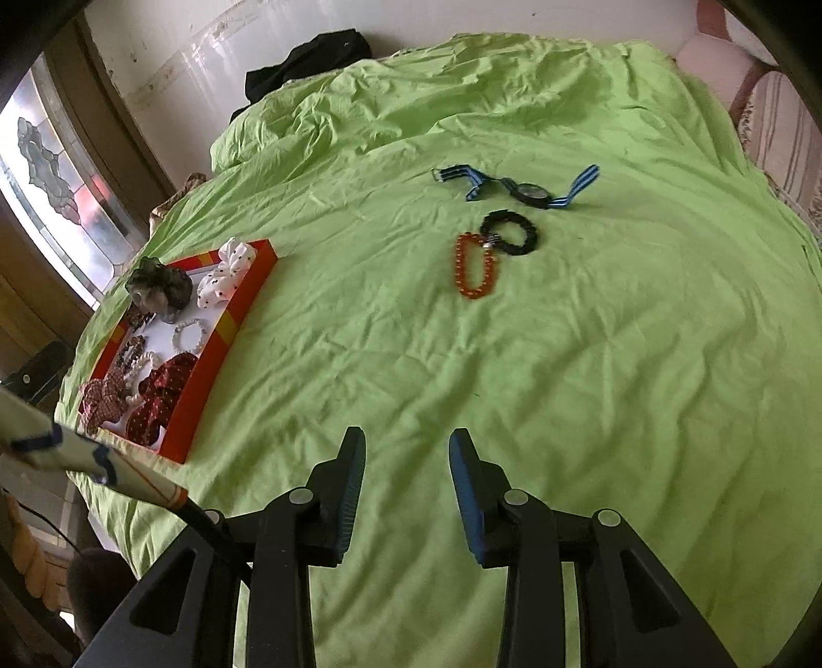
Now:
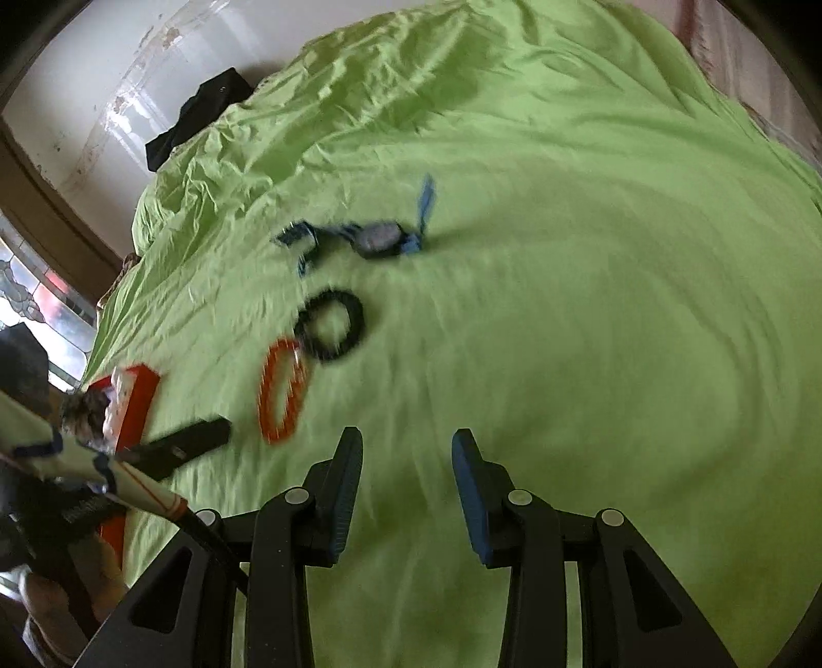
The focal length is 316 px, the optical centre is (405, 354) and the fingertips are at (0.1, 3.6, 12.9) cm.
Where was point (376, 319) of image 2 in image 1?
[545, 238]
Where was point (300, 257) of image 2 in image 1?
[468, 188]
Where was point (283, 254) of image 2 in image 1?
[441, 185]
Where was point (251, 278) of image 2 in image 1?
[409, 194]
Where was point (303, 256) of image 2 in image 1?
[474, 187]
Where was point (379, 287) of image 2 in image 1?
[540, 221]
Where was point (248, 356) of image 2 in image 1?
[433, 241]
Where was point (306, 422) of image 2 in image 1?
[504, 285]
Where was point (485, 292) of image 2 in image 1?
[613, 239]
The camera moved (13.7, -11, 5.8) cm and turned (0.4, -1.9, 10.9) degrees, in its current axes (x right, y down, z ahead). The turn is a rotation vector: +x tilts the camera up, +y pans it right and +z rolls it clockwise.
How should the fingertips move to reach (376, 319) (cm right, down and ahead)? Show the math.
In image 1: (545, 238)
Lens distortion: too large to triangulate
Estimated depth ~ 20.1 cm
Right of the camera = (x - centre x) * depth / focal length = (376 - 405) * 20.1 / 316 = -1.8 cm
Down from the camera = (y - centre y) * depth / focal length = (319 - 354) * 20.1 / 316 = -2.2 cm
From the fingertips = (right, down, depth) - fingertips = (-1.8, -2.2, 20.1) - (0.1, 3.6, 12.9) = (-1.9, -5.8, 7.2) cm
Between the fingers? no
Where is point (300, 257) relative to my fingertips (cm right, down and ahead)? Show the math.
In image 1: (468, 188)
Lens distortion: too large to triangulate
Estimated depth ~ 24.6 cm
Right of the camera ~ -8.9 cm
Down from the camera ~ -8.1 cm
From the fingertips = (right, down, depth) - fingertips = (-8.9, -8.1, 24.6) - (0.1, 3.6, 12.9) = (-9.0, -11.7, 11.7) cm
Between the fingers? no
